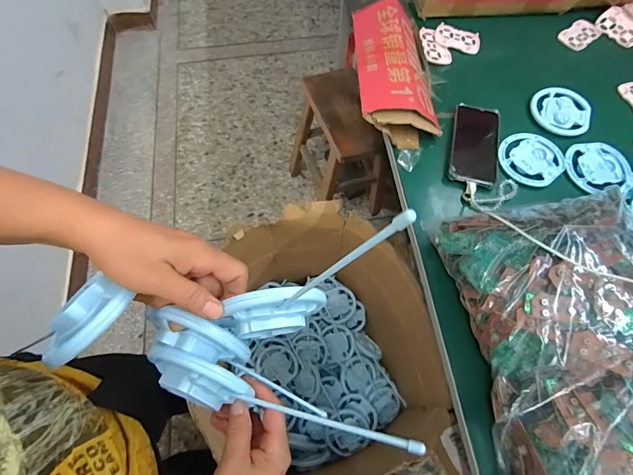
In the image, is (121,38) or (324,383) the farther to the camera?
(121,38)

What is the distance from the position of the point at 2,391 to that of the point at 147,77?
1749 mm

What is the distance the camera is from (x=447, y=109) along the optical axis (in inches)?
27.36

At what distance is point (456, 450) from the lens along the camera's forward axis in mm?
1031

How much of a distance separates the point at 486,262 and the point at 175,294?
37.1 centimetres

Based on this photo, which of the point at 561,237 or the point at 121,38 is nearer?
the point at 561,237

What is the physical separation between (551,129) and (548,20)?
31.9 cm

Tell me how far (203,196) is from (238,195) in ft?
0.44

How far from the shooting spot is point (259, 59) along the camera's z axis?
181.3 cm

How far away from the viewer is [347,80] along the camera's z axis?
118.0 cm

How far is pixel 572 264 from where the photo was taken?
0.44 metres

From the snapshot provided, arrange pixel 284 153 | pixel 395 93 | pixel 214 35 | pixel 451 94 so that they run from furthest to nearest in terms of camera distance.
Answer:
pixel 214 35 → pixel 284 153 → pixel 451 94 → pixel 395 93

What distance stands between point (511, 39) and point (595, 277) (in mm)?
589

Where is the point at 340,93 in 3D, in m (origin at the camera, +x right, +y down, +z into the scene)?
(0.076, -0.449, 1.172)

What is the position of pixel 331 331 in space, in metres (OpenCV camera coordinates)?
(0.043, 0.265, 1.054)

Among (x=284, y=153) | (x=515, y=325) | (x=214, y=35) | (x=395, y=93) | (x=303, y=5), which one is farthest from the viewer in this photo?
(x=303, y=5)

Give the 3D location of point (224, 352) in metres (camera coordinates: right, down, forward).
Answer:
(-0.082, 0.103, 0.337)

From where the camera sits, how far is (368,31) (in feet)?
2.28

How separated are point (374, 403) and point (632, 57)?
96.2 cm

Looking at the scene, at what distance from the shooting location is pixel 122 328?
48.43 inches

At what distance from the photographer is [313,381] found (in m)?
0.98

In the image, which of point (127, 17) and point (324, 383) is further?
point (127, 17)

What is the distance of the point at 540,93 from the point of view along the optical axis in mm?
698
